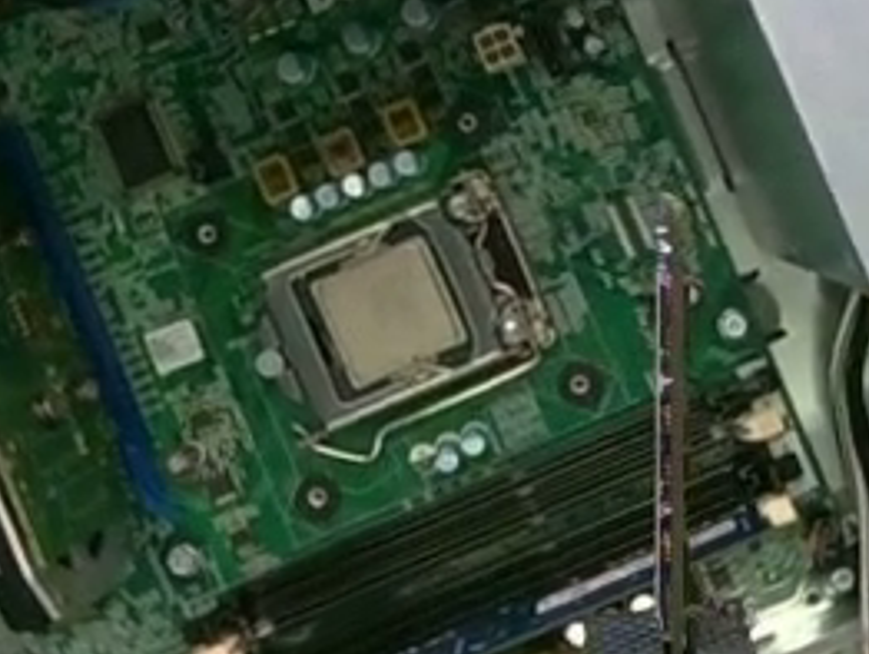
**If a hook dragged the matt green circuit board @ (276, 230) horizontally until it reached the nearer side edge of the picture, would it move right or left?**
left

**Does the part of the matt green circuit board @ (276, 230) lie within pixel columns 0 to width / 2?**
yes

